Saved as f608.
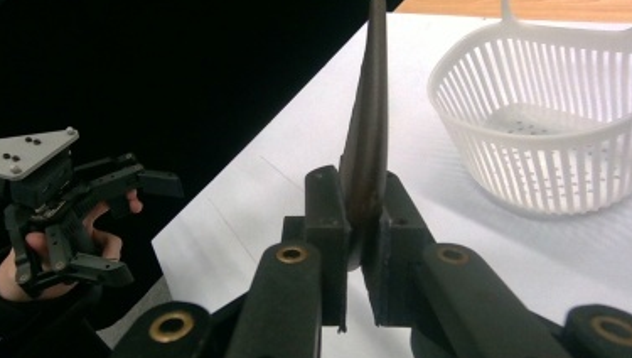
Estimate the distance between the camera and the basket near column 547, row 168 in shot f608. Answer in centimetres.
The camera is 22.0 cm from the basket near column 547, row 168 in shot f608.
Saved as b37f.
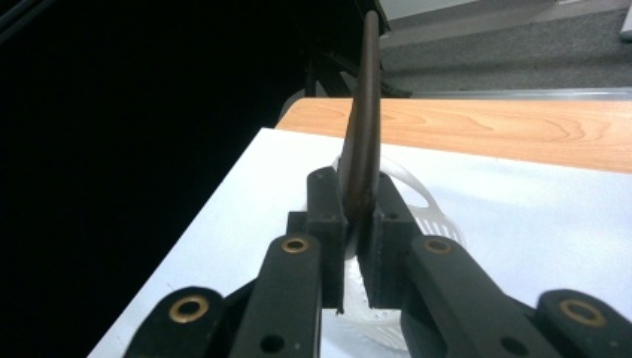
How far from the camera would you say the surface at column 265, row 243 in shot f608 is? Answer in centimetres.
41.0 cm from the camera.
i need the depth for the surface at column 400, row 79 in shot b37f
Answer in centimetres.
Around 146.9 cm.
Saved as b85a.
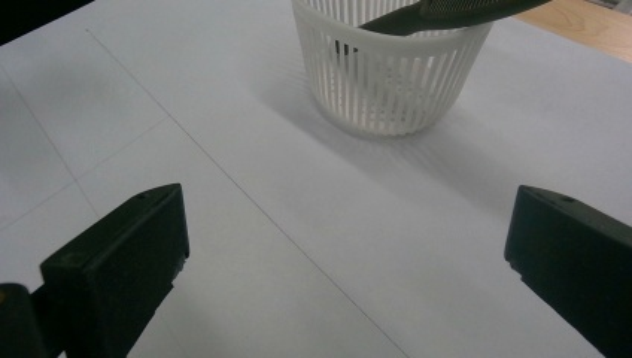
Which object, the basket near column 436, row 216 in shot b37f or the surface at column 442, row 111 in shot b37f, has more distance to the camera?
The surface at column 442, row 111 in shot b37f is farther.
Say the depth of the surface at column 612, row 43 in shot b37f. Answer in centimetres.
Roughly 103.0 cm.
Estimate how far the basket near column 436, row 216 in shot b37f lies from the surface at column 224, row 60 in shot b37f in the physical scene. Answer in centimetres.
Around 117.9 cm, point to point.
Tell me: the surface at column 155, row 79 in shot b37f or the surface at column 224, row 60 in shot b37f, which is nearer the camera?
The surface at column 155, row 79 in shot b37f, I think.
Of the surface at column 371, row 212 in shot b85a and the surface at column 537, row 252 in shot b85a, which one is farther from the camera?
It would be the surface at column 371, row 212 in shot b85a.
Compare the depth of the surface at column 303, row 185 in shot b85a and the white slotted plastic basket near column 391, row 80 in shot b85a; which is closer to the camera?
Should be the white slotted plastic basket near column 391, row 80 in shot b85a.
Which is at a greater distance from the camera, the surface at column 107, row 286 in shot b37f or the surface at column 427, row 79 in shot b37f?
Looks like the surface at column 427, row 79 in shot b37f.
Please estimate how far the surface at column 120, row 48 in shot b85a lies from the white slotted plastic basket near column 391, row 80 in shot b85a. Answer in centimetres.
Estimated: 31.1 cm.
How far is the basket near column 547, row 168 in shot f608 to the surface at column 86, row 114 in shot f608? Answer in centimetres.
Just about 105.9 cm.
